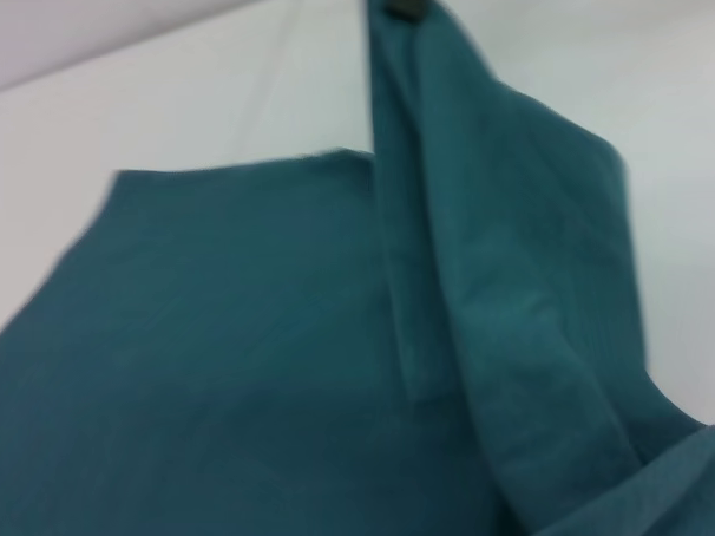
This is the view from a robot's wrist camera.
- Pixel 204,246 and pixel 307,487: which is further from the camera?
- pixel 204,246
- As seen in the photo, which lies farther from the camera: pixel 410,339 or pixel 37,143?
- pixel 37,143
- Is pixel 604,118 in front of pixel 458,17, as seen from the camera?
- yes
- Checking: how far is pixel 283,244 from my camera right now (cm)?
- 50.0 cm
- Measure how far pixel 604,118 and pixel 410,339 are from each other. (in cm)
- 19.6 cm
